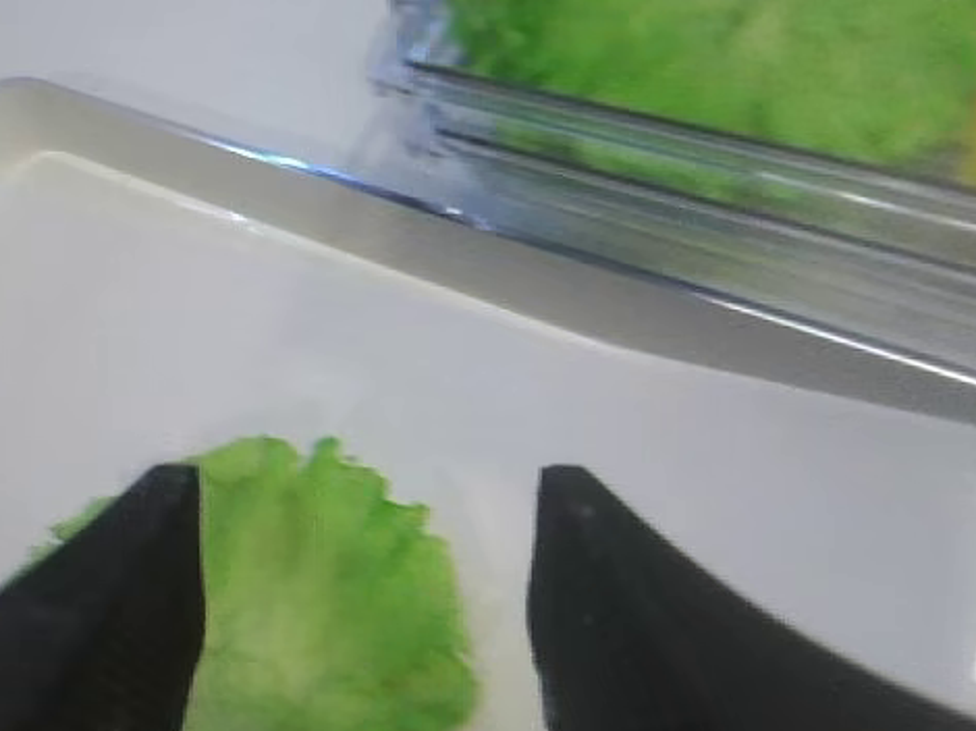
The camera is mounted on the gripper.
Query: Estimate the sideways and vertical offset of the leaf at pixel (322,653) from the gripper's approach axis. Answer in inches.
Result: Left: 0.3 in; down: 2.7 in.
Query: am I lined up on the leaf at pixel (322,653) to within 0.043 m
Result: Nope.
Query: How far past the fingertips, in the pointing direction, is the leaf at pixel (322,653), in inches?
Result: Approx. 2.6 in.
